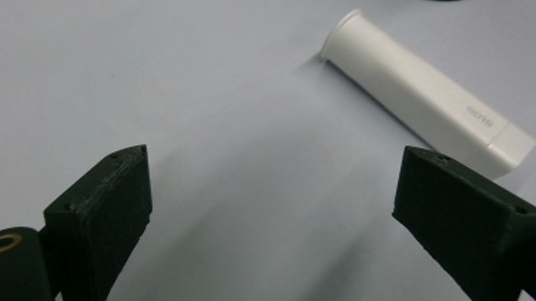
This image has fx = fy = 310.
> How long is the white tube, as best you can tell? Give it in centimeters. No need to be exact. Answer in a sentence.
It's 9 cm long.
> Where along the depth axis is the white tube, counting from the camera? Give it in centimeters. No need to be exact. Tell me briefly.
Looks like 12 cm.
